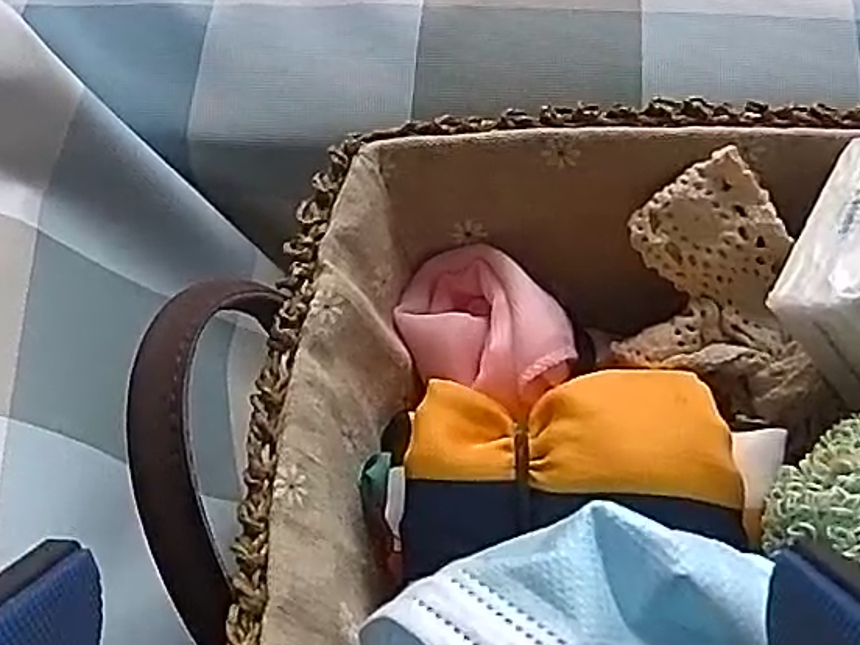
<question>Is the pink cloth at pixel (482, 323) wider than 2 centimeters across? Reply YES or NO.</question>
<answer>YES.</answer>
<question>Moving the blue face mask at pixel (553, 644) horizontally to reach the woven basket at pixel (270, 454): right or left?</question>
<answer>left</answer>
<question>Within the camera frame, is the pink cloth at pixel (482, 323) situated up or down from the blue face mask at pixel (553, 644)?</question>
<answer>up</answer>
